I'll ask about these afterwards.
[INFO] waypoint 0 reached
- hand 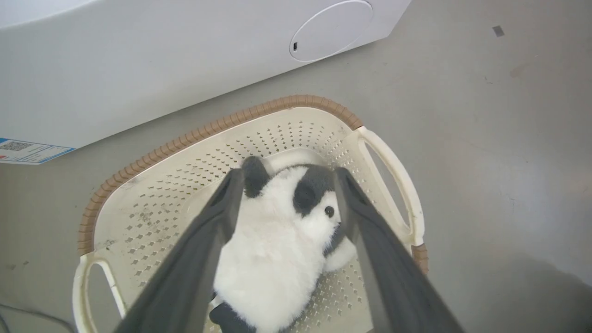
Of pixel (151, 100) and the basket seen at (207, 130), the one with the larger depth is pixel (151, 100).
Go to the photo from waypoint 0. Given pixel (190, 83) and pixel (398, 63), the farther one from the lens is pixel (398, 63).
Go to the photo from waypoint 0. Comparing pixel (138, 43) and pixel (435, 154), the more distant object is pixel (435, 154).
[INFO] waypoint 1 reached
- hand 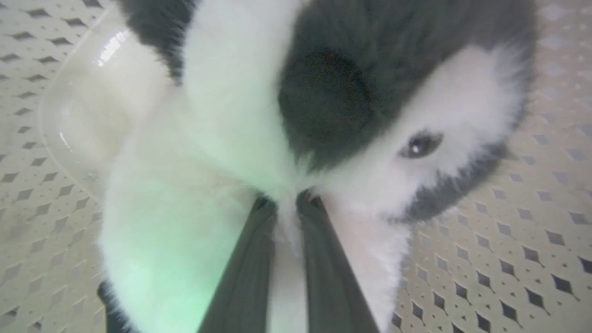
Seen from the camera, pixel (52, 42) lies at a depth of 0.112 m.
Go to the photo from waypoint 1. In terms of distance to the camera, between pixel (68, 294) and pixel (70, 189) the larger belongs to pixel (70, 189).
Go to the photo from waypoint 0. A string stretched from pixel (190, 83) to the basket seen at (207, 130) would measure 0.125 m.
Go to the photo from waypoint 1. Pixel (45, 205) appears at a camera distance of 0.125 m.
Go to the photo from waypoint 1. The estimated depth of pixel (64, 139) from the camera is 0.142 m.
